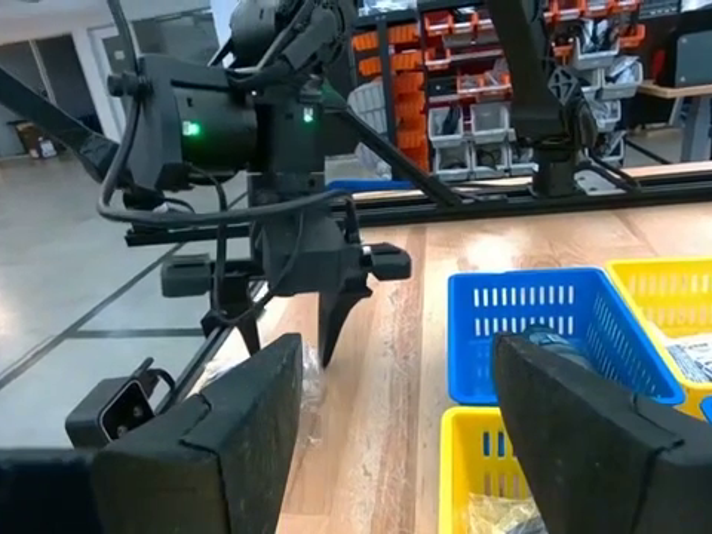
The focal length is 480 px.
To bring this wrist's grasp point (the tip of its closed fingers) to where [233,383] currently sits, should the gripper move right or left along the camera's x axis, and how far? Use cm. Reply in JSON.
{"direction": "left", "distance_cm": 2.9}

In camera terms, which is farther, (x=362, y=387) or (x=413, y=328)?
(x=413, y=328)

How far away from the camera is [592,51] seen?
75.48 inches

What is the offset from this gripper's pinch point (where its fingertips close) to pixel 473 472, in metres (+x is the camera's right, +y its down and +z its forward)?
(0.052, 0.087, 0.138)

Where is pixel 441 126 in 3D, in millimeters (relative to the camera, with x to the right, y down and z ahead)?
(397, -653, 2249)

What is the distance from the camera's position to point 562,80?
569 mm

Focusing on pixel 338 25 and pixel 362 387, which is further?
pixel 362 387

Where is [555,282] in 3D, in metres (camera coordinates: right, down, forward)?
(0.152, 0.012, 0.368)

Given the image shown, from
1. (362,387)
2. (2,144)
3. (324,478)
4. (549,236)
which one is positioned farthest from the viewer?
(2,144)

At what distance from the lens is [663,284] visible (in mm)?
358

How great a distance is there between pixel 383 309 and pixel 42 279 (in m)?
3.176

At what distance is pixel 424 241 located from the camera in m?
0.606

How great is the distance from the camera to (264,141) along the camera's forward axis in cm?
31.0

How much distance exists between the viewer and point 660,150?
135.72 inches

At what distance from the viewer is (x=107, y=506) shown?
36 millimetres

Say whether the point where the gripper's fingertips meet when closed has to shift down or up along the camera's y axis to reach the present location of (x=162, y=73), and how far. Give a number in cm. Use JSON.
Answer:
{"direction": "up", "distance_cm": 12.8}

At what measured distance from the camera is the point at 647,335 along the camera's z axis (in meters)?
0.280

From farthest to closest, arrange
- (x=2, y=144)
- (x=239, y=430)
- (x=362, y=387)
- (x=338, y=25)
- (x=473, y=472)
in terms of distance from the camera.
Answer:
(x=2, y=144)
(x=362, y=387)
(x=338, y=25)
(x=473, y=472)
(x=239, y=430)

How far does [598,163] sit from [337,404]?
49.1 centimetres

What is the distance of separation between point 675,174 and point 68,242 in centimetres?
388.7

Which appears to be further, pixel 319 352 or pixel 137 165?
pixel 319 352

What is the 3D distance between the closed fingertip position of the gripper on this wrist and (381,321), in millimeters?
335

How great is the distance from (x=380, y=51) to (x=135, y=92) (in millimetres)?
2434

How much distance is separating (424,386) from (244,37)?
271 millimetres

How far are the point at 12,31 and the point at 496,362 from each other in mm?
5925

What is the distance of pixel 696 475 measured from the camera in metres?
0.052

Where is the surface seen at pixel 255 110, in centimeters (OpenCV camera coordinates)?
(-6.4, -9.9, 30.4)
